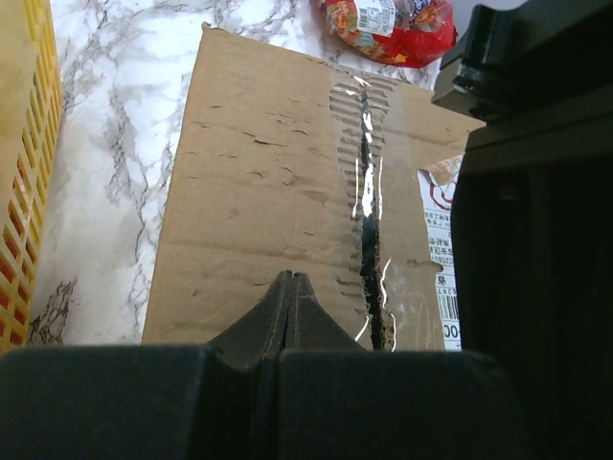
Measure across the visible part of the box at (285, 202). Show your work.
True size ≈ 12.2 cm
Endpoints: (171, 184), (424, 224)
Size in pixels = √((424 − 171)² + (224 − 184)²) = 256 px
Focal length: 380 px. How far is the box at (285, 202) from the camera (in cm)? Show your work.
Depth = focal length × true size / size in pixels = 380 × 12.2 / 256 = 18.1 cm
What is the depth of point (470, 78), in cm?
6.7
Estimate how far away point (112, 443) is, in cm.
2.8
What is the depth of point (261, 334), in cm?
8.6
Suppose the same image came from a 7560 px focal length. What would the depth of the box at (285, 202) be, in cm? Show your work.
Depth = focal length × true size / size in pixels = 7560 × 12.2 / 256 = 360.3 cm
